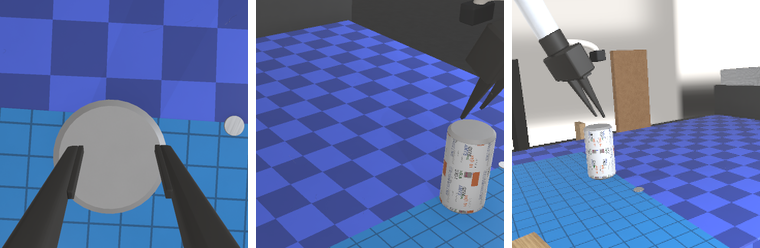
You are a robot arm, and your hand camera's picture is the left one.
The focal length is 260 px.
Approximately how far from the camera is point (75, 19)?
0.27 m

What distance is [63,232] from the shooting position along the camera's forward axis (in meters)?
0.26

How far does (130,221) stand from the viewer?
0.27 m

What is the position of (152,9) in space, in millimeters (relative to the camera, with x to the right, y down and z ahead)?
(30, -121, 272)

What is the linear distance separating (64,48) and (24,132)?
9.6cm

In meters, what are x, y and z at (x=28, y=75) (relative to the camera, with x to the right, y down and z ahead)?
(-0.098, -0.050, 0.262)

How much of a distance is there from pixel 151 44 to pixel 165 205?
16.9 centimetres

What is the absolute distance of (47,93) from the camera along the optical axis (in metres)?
0.26

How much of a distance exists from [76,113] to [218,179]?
19.1 cm

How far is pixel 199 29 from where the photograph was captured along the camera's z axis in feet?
0.90

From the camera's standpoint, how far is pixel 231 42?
0.28m

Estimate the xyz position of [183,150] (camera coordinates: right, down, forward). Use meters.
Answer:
(0.062, 0.028, 0.271)

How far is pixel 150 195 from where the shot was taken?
149mm

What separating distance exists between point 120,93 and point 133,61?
3.6 centimetres

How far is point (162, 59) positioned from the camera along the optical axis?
272 mm

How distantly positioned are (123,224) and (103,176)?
14.3 cm

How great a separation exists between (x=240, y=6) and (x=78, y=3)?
17.1 cm

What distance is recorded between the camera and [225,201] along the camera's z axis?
0.898 feet
